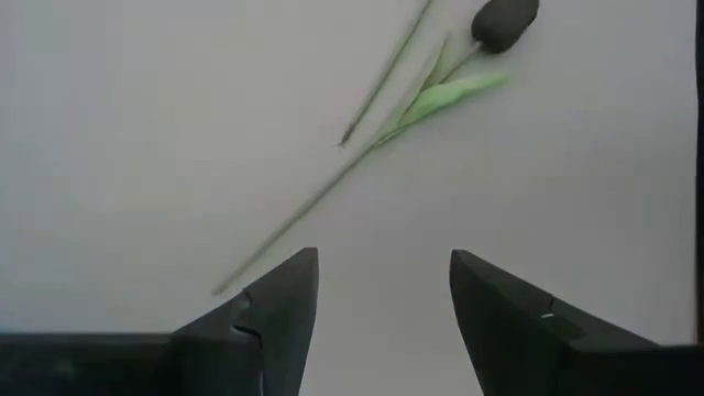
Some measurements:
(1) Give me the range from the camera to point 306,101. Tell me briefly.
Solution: Maybe 28.6 cm.
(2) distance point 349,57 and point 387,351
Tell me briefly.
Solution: Roughly 24.7 cm in a straight line.
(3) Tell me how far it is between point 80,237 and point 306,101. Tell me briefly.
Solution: About 22.6 cm, straight-line.
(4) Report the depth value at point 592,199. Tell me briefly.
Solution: Close to 28.6 cm.
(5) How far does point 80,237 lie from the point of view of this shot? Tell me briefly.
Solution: It's 30.2 cm away.
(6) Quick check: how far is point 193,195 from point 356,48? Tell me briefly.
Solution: 18.0 cm
